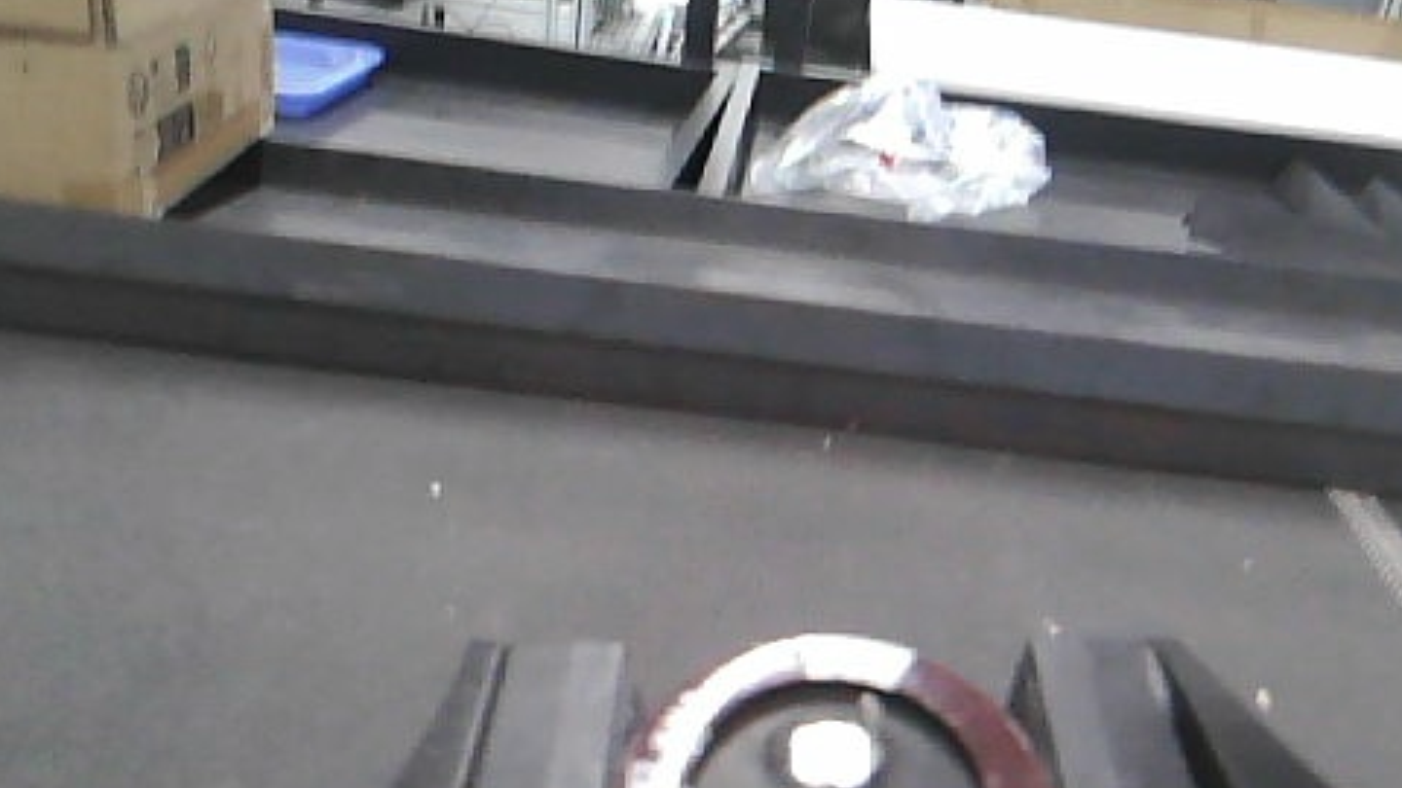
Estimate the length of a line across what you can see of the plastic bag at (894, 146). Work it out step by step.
Real size ≈ 27.2 cm
Edge pixels: (789, 130), (1046, 171)
Size in pixels = √((1046 − 789)² + (171 − 130)²) = 260 px
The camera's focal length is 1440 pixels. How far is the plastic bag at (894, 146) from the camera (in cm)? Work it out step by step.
Depth = focal length × real size ÷ size in pixels = 1440 × 27.2 ÷ 260 = 150.6 cm
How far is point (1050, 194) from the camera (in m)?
1.585
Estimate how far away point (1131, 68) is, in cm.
206.7
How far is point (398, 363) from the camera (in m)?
0.797
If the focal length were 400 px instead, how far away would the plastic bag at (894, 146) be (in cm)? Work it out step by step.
Depth = focal length × real size ÷ size in pixels = 400 × 27.2 ÷ 260 = 41.8 cm
